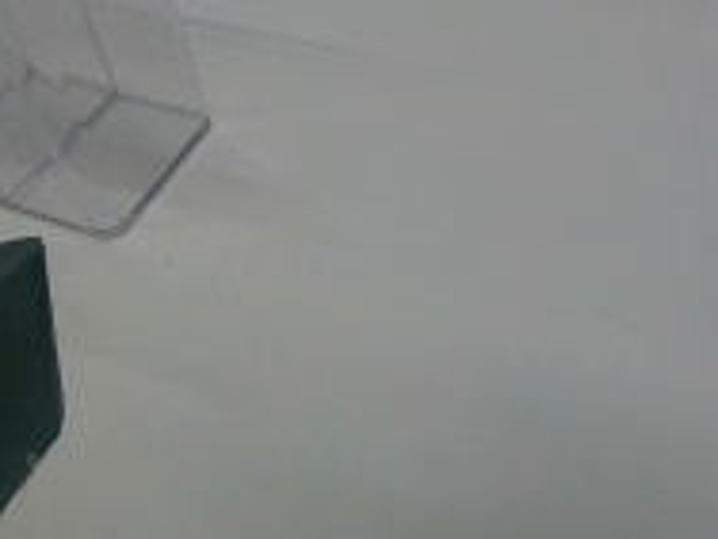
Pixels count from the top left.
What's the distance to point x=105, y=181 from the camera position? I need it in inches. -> It's 9.5 in away.
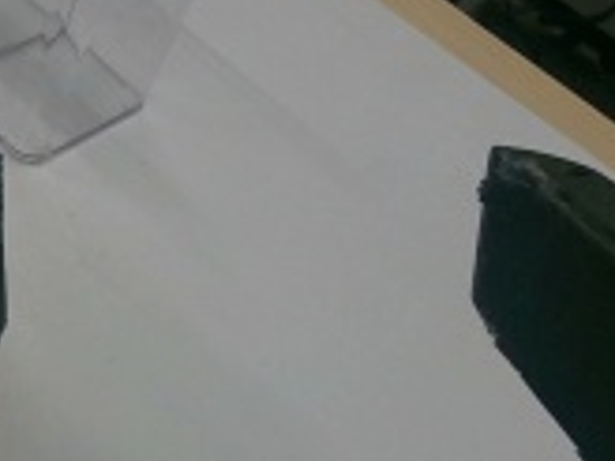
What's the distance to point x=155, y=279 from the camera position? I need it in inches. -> It's 9.1 in away.
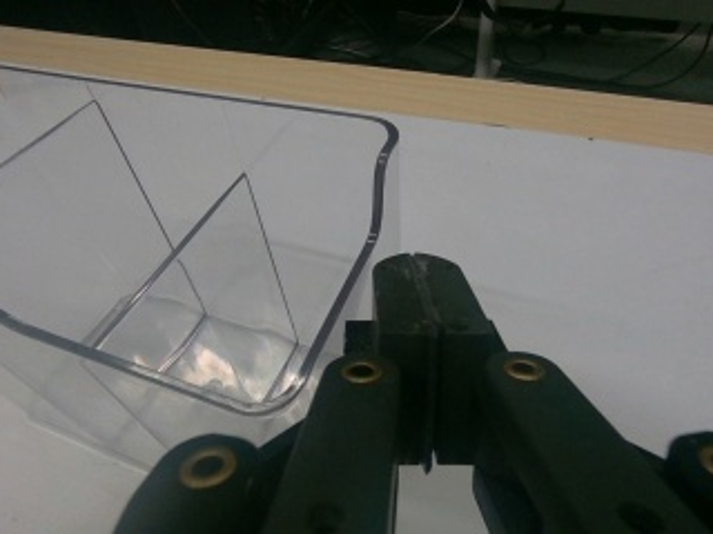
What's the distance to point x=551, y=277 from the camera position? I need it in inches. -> It's 7.8 in away.
